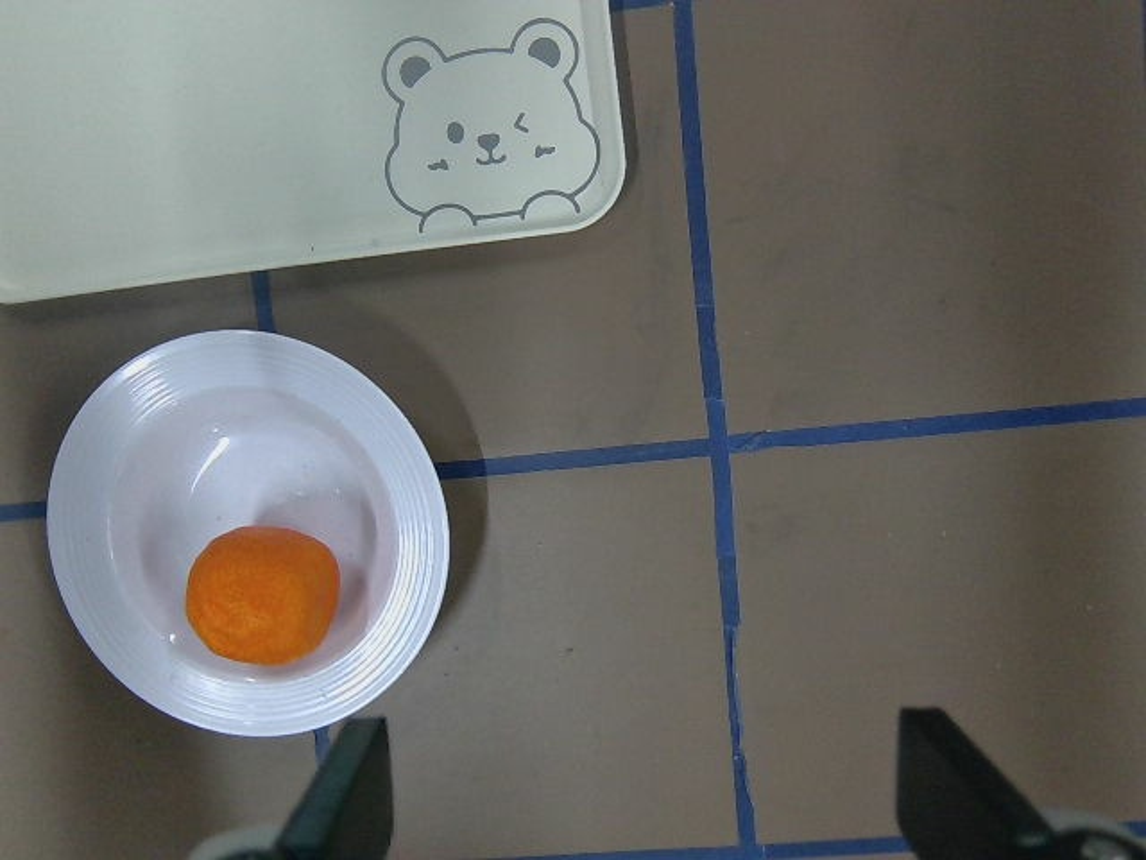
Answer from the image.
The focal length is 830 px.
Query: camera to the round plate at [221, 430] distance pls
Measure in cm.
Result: 46.2 cm
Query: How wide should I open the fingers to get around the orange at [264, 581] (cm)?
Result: 7.3 cm
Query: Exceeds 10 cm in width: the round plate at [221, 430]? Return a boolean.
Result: true
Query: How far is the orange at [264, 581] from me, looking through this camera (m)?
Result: 0.415 m
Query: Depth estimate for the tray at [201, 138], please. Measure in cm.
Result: 45.3 cm
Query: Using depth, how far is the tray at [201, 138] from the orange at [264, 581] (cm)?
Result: 24.2 cm
